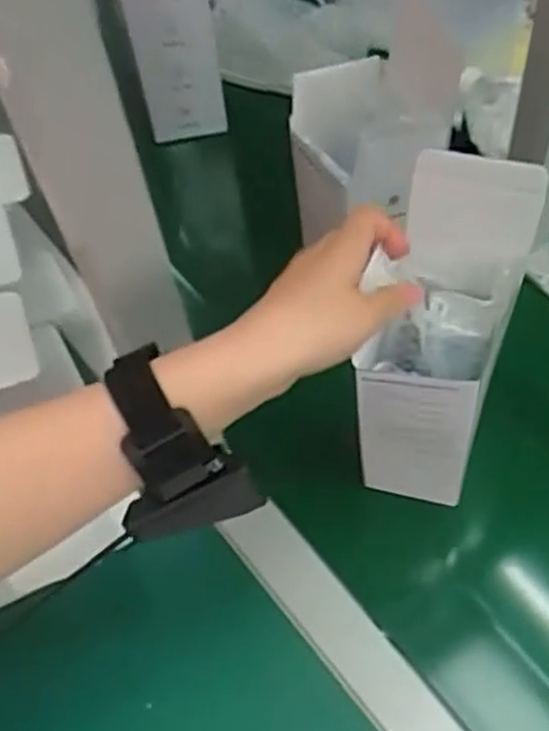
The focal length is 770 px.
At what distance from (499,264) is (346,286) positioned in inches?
4.06

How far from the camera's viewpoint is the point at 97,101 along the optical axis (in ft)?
1.150

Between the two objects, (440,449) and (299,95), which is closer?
(440,449)

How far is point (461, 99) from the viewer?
2.502 feet

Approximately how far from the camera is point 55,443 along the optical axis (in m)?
0.352

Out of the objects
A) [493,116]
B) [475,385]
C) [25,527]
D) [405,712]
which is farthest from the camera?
[493,116]

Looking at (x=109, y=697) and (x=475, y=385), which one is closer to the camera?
(x=475, y=385)

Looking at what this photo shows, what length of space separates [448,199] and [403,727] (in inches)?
12.99

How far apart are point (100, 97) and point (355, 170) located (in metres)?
0.226

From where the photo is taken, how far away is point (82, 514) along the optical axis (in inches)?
14.18

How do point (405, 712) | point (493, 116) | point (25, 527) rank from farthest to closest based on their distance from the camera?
point (493, 116), point (405, 712), point (25, 527)

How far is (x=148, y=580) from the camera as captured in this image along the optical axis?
51.7cm

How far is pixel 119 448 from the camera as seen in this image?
1.161ft

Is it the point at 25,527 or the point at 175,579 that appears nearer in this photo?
the point at 25,527

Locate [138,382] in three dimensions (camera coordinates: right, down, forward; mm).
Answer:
(-59, 10, 363)

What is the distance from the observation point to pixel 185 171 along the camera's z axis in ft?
2.791

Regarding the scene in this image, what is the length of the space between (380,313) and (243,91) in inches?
20.61

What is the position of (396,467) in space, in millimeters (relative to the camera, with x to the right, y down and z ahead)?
(85, 73, 529)

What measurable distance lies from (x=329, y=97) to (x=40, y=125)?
0.235m

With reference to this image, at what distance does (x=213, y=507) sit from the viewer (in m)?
0.399

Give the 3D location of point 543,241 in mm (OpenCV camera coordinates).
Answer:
(242, -108, 691)

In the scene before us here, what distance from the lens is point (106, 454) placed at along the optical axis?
35.4cm

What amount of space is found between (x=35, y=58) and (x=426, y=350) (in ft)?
0.826
